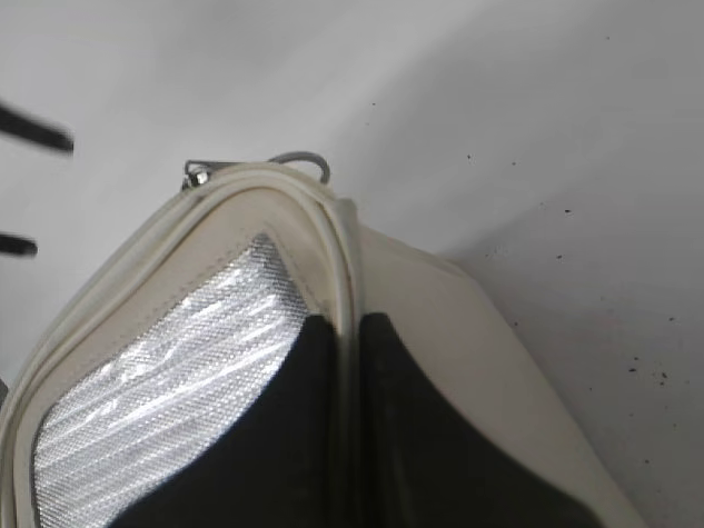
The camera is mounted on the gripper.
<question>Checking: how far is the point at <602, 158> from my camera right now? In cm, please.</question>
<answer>approx. 18.4cm</answer>
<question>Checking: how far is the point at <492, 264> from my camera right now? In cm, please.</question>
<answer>approx. 19.9cm</answer>
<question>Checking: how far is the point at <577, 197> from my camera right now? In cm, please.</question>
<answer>approx. 18.7cm</answer>
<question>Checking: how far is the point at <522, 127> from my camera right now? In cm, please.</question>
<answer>approx. 19.9cm</answer>
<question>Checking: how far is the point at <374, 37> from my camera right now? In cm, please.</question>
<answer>approx. 24.0cm</answer>
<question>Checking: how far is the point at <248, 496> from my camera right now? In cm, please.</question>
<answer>approx. 6.1cm</answer>
